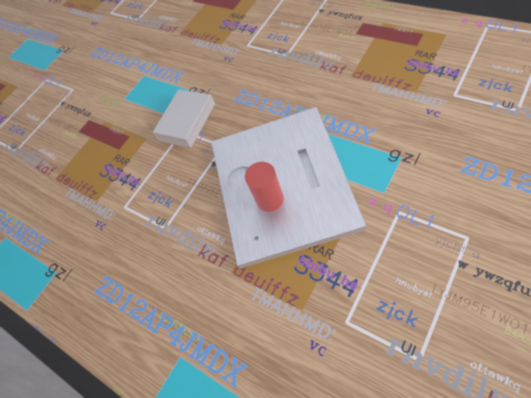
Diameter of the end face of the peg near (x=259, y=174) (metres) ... 0.028 meters
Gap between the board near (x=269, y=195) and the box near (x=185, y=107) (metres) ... 0.026 meters
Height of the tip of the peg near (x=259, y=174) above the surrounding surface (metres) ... 0.045 meters
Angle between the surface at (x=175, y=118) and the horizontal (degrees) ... 0°
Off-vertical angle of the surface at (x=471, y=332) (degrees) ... 90°
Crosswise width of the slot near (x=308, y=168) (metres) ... 0.009 meters
